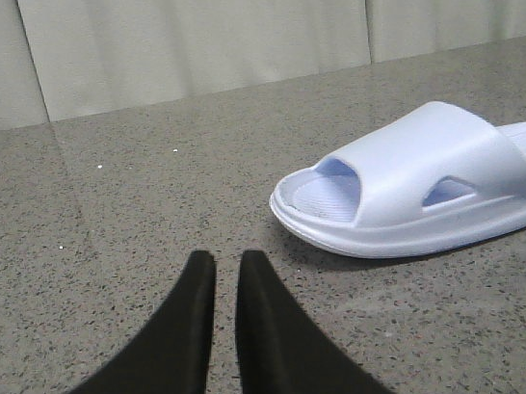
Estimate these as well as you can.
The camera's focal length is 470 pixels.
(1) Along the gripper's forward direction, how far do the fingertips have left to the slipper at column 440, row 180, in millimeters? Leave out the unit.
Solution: 124
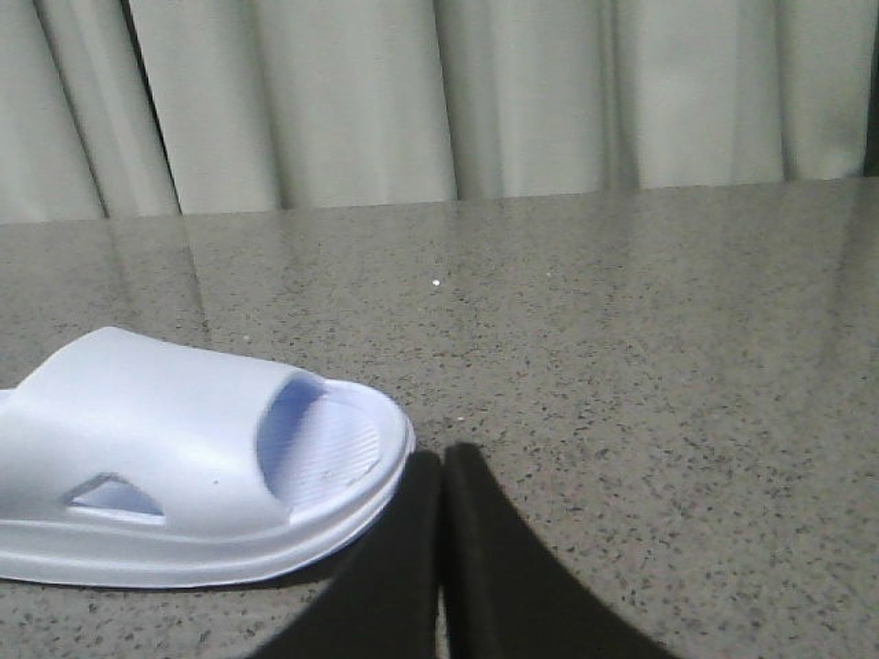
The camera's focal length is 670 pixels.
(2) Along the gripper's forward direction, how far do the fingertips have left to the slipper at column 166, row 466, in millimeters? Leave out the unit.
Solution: 85
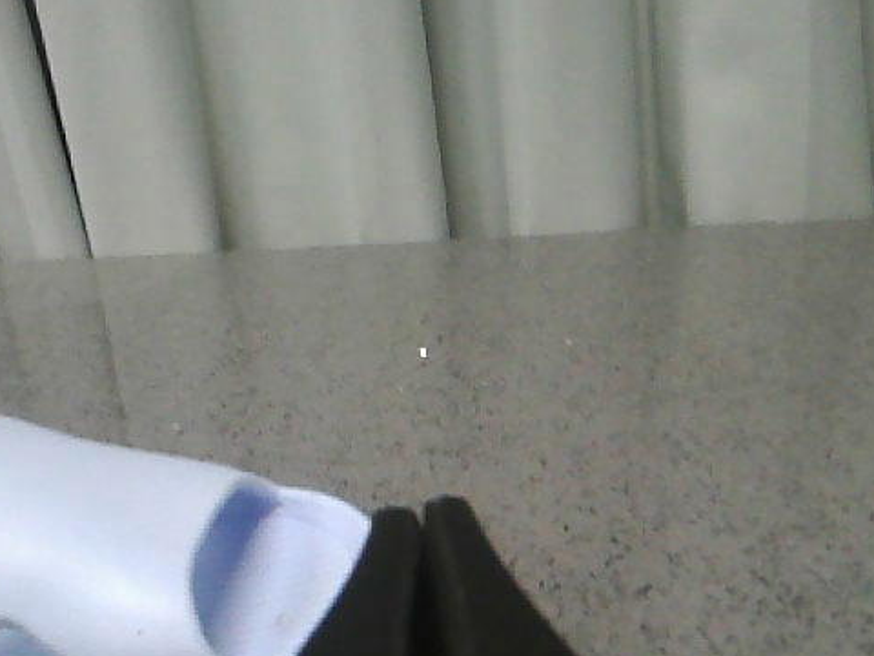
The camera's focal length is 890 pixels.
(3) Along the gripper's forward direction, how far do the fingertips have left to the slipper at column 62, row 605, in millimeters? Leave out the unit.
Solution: 83
